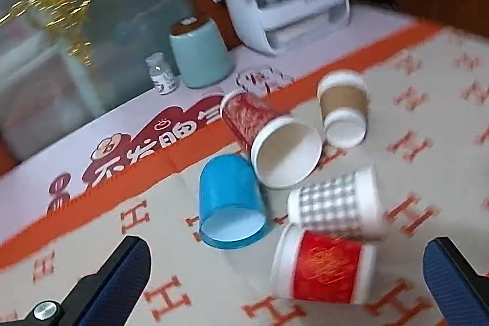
If you're looking at the blue cup seen at (x=230, y=200) in the image and want to look at the grey checked cup seen at (x=334, y=205) next, which way do you shift your gaze, right or left?
A: right
B: left
A
If I'm looking into the lens and want the brown cup seen at (x=343, y=107) moved next to the blue cup seen at (x=230, y=200), do I move it to my right or left?
A: left
B: right
B
If the picture were mirrored top-to-bottom, would the blue cup seen at (x=230, y=200) then sit nearer the top edge than the brown cup seen at (x=343, y=107)?
A: yes
B: no
A
